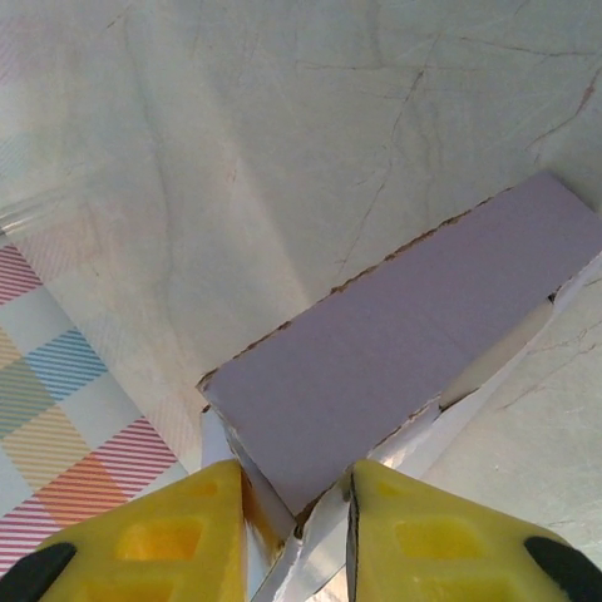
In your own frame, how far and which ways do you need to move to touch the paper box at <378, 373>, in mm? 16 right, 17 up, 14 forward
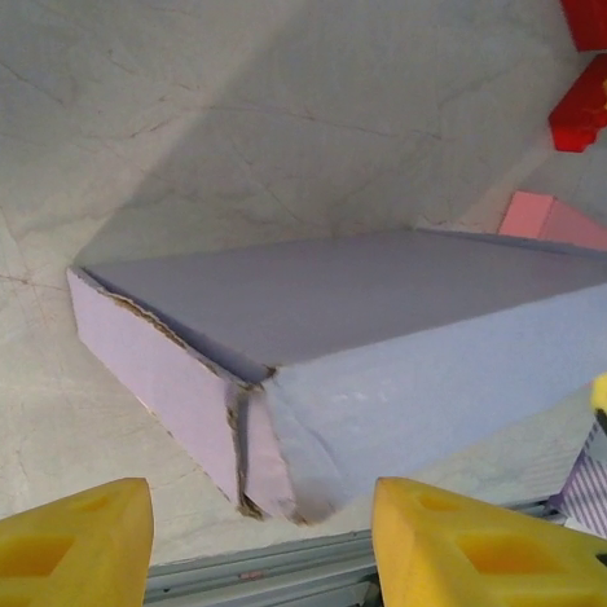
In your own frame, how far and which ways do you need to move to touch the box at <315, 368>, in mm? 11 right, 18 up, 18 forward
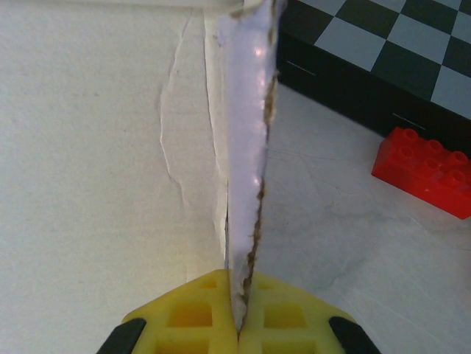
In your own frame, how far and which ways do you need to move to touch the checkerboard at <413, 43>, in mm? 125 right, 68 up, 154 forward
